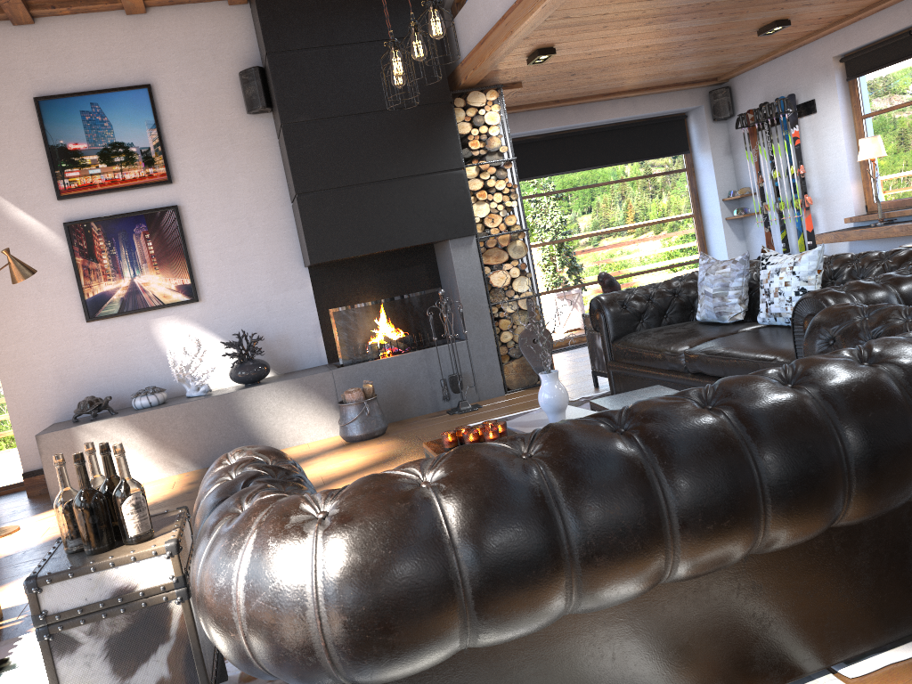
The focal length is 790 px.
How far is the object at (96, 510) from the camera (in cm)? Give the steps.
Opposite edges: (77, 453), (101, 553)
Real size ≈ 29.1 cm
Size in pixels = sqrt((101 - 77)^2 + (553 - 453)^2) = 103 px
Distance from the camera = focal length * real size / size in pixels = 790 * 29.1 / 103 = 223.2 cm
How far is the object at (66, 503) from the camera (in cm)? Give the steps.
Opposite edges: (60, 453), (70, 553)
Real size ≈ 29.0 cm
Size in pixels = sqrt((70 - 60)^2 + (553 - 453)^2) = 100 px
Distance from the camera = focal length * real size / size in pixels = 790 * 29.0 / 100 = 229.1 cm
